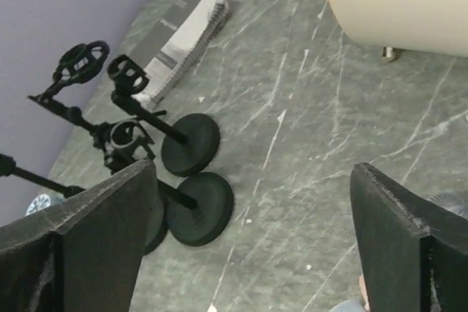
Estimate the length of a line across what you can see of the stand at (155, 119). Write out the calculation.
True size: about 18.3 cm
Edge pixels: (114, 89), (210, 159)
Size in the image = sqrt((210 - 114)^2 + (159 - 89)^2) = 119 px
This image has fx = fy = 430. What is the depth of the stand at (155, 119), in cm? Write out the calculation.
Depth = focal length * true size / size in the image = 430 * 18.3 / 119 = 66.1 cm
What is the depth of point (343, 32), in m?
0.675
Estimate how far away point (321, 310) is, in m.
0.489
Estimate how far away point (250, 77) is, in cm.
72.7
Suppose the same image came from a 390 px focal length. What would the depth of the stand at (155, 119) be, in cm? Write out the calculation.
Depth = focal length * true size / size in the image = 390 * 18.3 / 119 = 60.0 cm
